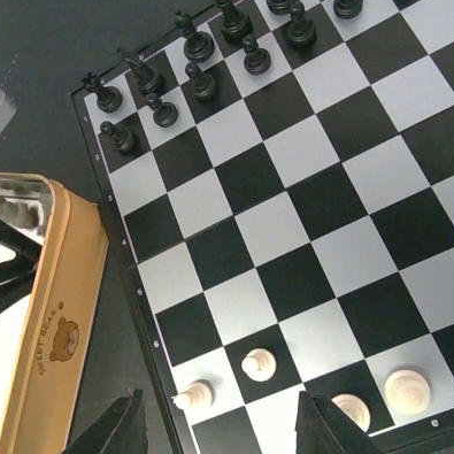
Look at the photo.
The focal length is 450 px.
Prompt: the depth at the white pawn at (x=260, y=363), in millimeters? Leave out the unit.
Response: 219

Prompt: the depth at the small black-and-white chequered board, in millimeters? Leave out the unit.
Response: 225

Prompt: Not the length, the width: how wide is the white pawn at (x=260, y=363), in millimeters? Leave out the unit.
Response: 16

